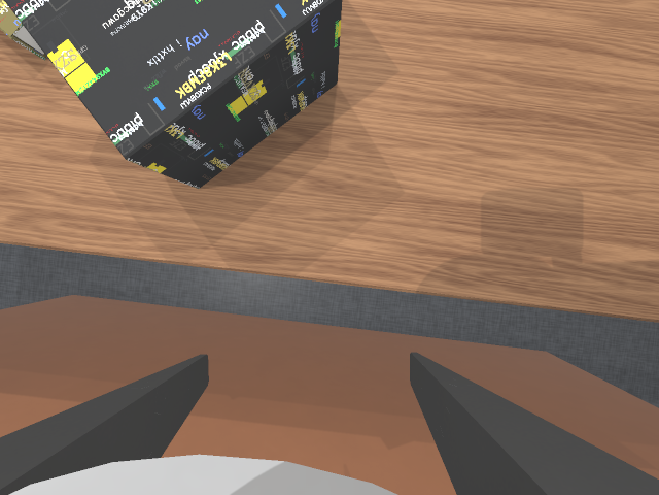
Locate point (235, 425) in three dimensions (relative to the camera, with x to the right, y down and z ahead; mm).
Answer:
(-150, 282, 469)

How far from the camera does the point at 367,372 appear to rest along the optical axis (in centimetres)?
72.3

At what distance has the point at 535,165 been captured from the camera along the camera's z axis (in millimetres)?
189

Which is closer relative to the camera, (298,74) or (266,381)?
(298,74)

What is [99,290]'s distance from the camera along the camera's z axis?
1.087 m

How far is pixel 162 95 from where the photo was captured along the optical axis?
0.119 meters

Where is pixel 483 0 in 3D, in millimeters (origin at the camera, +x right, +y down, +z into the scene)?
(97, -156, 187)

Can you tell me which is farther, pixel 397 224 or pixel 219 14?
pixel 397 224

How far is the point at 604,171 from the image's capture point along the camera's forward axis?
0.189 metres

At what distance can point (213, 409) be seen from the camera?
1.646 ft

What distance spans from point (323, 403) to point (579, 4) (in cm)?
61.0

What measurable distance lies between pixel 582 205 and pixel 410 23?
16.0 cm

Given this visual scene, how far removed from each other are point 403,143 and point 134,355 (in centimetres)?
74.9

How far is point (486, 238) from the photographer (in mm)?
190

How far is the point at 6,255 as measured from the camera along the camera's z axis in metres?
1.083

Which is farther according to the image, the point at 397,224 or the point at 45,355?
the point at 45,355

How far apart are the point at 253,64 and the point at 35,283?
1.441 meters

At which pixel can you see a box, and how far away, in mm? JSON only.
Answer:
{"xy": [188, 71], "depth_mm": 119}
